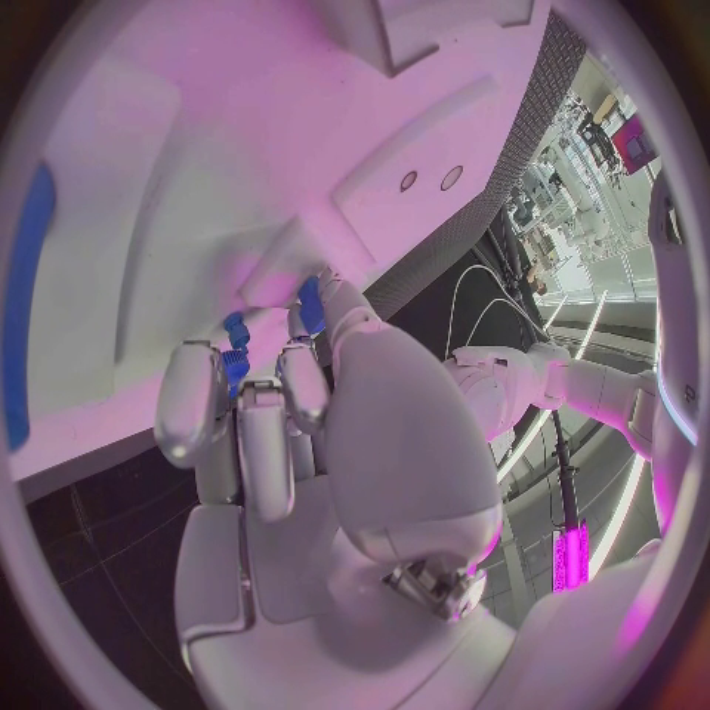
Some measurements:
- Estimate the camera's range to the surface at <398, 247>.
1. 18 centimeters 2. 13 centimeters
- 1
- depth of the surface at <256, 292>
1. 10 centimeters 2. 6 centimeters
- 1
- Can you tell me whether the surface at <298, 275> or the surface at <343, 213> is closer to the camera?
1. the surface at <298, 275> 2. the surface at <343, 213>
- 2
- is the surface at <369, 250> nearer to camera compared to the surface at <302, 268>
1. No 2. Yes
- 1
- So how far away from us is the surface at <246, 321> in this picture?
1. 28 centimeters 2. 41 centimeters 3. 19 centimeters 4. 13 centimeters
- 4
- Quick check: how far is the surface at <256, 292> from the surface at <246, 321>?
1. 25 centimeters 2. 4 centimeters 3. 14 centimeters 4. 7 centimeters
- 2
- What's the spatial distance between the surface at <398, 247> and the surface at <302, 268>?
1. 1 centimeter 2. 2 centimeters 3. 5 centimeters 4. 11 centimeters
- 4
